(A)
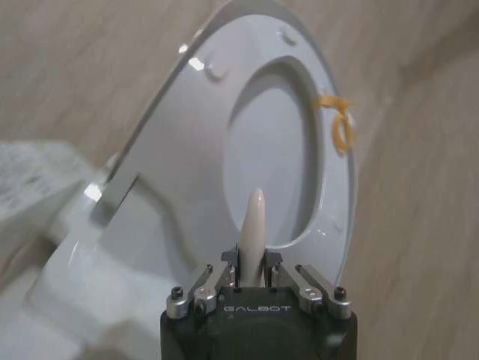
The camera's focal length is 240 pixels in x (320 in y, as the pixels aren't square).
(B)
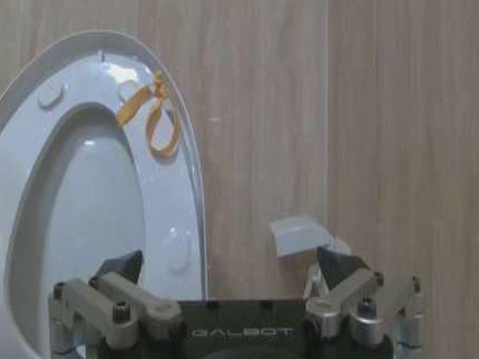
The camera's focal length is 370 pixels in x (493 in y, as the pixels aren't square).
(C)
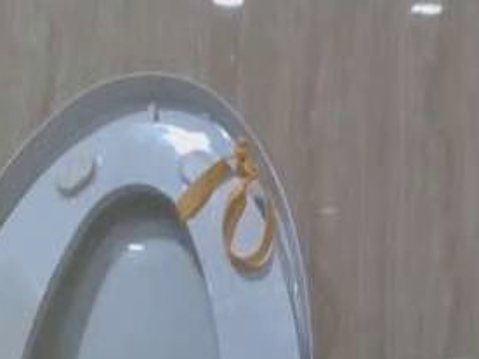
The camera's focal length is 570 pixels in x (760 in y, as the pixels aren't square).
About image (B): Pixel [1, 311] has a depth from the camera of 502 mm.
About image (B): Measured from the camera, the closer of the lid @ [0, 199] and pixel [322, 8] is the lid @ [0, 199].
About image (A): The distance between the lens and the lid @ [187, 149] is 342 mm.
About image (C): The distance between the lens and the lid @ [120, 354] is 620 mm.
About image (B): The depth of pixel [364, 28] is 671 mm.
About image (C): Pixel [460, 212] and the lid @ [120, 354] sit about 510 mm from each other.
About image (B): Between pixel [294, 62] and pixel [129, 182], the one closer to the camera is pixel [129, 182].
